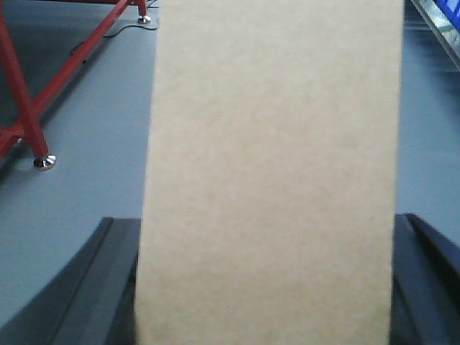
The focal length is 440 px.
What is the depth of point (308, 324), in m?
0.08
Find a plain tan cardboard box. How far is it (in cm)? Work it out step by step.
Position in the image: (274, 139)
Endpoints: (149, 133), (397, 144)
Apparent size = sqrt((397 - 149)^2 + (144 - 133)^2) = 248 px
Actual size: about 4.5 cm
Depth = focal length * actual size / apparent size = 440 * 4.5 / 248 = 8.0 cm
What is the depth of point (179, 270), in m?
0.08
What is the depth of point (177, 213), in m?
0.08
